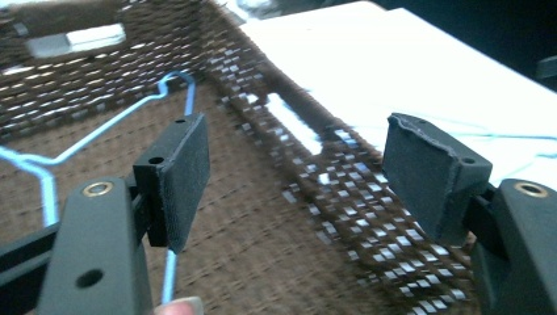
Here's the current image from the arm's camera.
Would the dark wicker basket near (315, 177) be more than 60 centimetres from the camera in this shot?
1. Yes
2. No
2
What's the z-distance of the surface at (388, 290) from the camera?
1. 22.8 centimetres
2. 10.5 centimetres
1
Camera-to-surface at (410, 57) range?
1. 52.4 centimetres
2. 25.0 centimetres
1
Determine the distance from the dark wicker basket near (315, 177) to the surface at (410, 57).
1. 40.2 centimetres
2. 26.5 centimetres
1
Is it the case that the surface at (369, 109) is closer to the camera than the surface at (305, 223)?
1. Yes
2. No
2
